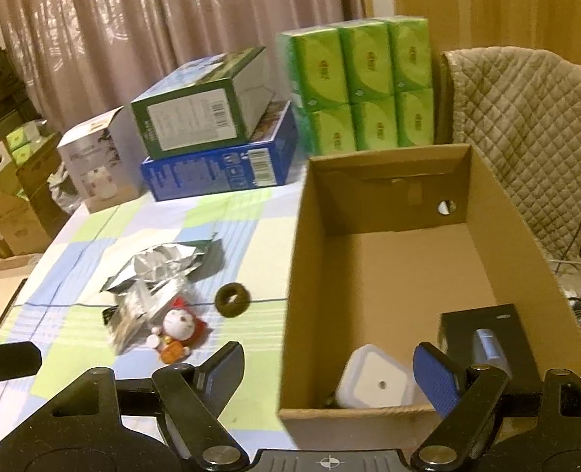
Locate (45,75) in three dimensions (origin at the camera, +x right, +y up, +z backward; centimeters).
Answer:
(-135.3, 89.0, -154.9)

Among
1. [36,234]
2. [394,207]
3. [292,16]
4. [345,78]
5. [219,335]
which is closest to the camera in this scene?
[219,335]

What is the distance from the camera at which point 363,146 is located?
0.64 metres

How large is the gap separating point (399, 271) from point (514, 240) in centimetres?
16.5

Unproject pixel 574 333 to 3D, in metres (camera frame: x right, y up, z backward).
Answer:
(0.198, -0.066, -0.196)

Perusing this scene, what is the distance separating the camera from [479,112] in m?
0.64

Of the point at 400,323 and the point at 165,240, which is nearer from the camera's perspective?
the point at 400,323

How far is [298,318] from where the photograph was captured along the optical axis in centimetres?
30.2

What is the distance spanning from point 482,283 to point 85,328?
0.56 metres

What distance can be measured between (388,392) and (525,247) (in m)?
0.18

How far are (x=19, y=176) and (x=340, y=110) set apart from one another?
47.09 inches

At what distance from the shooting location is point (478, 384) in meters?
0.08

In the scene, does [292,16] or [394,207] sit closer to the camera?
[394,207]

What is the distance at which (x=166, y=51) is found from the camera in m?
1.43

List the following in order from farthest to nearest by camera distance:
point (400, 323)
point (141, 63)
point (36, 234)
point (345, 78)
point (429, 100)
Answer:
point (141, 63) > point (36, 234) > point (429, 100) > point (345, 78) > point (400, 323)

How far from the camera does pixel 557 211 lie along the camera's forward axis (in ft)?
2.35

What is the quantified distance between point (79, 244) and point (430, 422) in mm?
716

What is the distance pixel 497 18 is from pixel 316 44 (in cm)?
39.6

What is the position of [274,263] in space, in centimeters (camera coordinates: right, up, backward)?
(-2.2, -3.8, -51.2)

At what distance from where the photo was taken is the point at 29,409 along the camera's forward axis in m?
0.38

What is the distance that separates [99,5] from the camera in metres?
1.31

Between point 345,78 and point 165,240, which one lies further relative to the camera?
point 165,240

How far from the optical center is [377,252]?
482 millimetres
